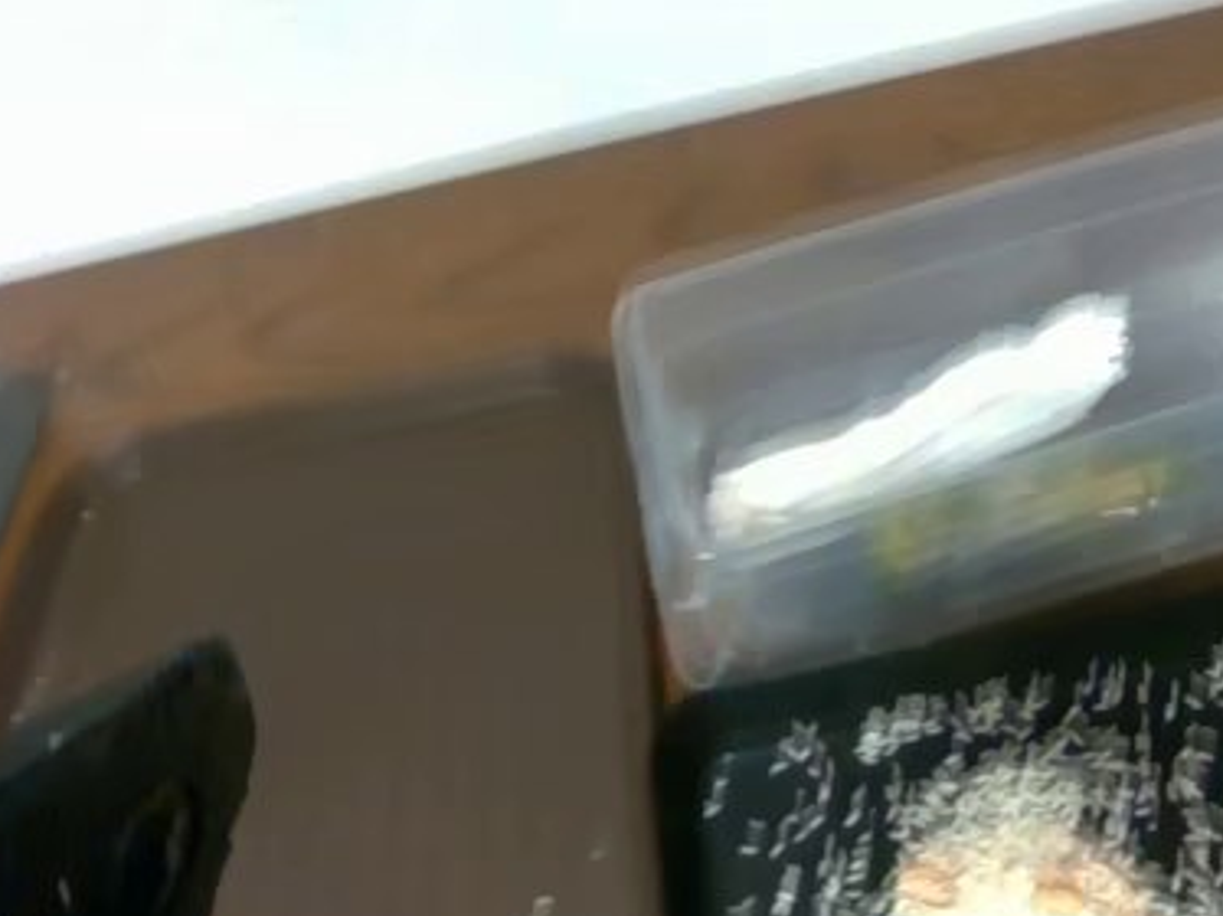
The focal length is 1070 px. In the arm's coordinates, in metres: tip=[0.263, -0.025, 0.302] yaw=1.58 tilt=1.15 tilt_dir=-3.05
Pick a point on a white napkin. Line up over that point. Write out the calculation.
White napkin: pixel (930, 420)
Where the gripper would land: below the picture
Gap right in the picture ≈ 0.021 m
Gap up in the picture ≈ 0.243 m
Picture right, in the arm's axes = (cos(yaw), sin(yaw)) = (cos(1.58), sin(1.58)) = (-0.009, 1.000)
Picture up, in the arm's axes = (-sin(yaw), cos(yaw)) = (-1.000, -0.009)
Move = gap right · picture right + gap up · picture up = 0.021 · (-0.009, 1.000) + 0.243 · (-1.000, -0.009) = (-0.243, 0.019) m
New position = tip + move = (0.263, -0.025) + (-0.243, 0.019) = (0.020, -0.006) m
Length of the move = √((-0.243)² + 0.019²) = 0.244 m
Already lined up (within 0.02 m)? 0.244 ≥ 0.02, so no
